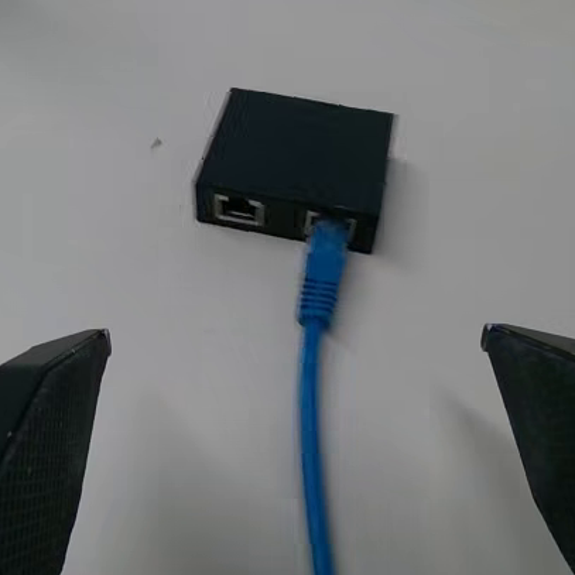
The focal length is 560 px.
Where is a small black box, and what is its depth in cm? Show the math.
Pixel: (287, 161)
Edges: (208, 151), (384, 184)
Size in the image = √((384 − 208)² + (184 − 151)²) = 179 px
Actual size ≈ 5.2 cm
Depth = focal length × actual size ÷ size in the image = 560 × 5.2 ÷ 179 = 16.3 cm
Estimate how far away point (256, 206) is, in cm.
16.1
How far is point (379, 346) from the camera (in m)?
0.15
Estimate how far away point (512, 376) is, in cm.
9.4
